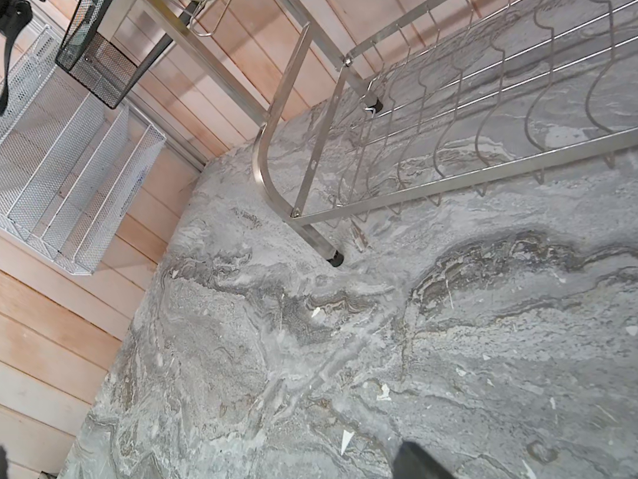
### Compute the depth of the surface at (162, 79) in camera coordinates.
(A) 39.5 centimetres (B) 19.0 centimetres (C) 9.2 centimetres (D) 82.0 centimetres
D

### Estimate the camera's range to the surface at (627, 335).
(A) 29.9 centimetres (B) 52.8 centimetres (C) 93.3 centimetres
A

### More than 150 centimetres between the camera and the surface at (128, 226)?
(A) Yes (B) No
B

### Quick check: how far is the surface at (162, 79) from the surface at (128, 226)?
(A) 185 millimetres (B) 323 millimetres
B

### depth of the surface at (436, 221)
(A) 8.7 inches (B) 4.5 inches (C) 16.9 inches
C

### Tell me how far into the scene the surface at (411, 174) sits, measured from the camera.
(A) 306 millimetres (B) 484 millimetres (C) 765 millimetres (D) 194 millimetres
B

